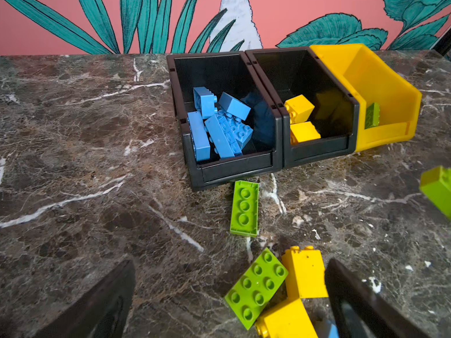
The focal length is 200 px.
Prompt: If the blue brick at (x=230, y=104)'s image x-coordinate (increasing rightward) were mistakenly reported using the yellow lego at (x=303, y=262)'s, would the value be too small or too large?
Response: too large

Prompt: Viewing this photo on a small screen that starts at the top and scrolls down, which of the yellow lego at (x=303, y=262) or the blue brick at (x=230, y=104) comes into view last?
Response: the yellow lego

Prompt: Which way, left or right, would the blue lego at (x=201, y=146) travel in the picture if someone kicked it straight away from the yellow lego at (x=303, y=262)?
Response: left

